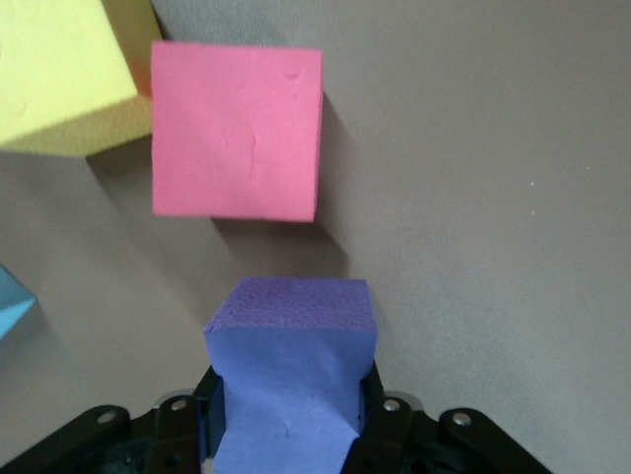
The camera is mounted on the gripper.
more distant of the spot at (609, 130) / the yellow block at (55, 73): The spot at (609, 130)
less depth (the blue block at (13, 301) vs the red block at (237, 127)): The red block
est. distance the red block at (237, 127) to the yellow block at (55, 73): 65 millimetres
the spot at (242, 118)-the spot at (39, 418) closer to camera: The spot at (242, 118)
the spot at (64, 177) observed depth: 196 millimetres
